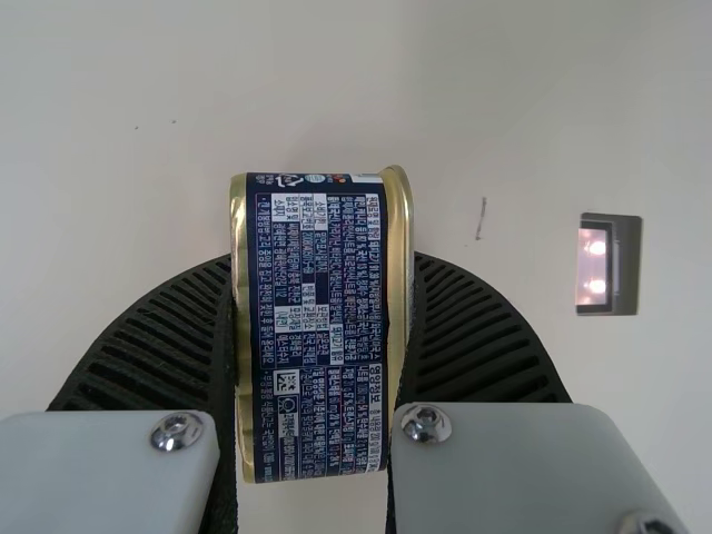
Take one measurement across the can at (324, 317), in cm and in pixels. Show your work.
Physical span: about 7.8 cm
Edges: (320, 174), (329, 475)
Span in the image = sqrt((329 - 320)^2 + (475 - 174)^2) = 301 px
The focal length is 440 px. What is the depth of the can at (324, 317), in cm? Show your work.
Distance = focal length * physical span / span in the image = 440 * 7.8 / 301 = 11.4 cm
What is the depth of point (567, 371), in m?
0.26
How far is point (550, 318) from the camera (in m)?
0.25
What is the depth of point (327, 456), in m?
0.11
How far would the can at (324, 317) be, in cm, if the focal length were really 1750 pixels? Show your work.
Distance = focal length * physical span / span in the image = 1750 * 7.8 / 301 = 45.3 cm
